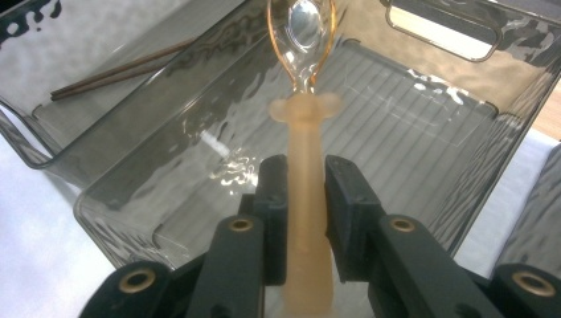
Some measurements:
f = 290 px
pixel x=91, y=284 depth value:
0.200 m
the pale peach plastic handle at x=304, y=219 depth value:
0.081 m
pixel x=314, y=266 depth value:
0.078 m
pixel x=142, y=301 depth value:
0.050 m
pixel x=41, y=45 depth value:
0.251 m
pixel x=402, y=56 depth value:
0.258 m
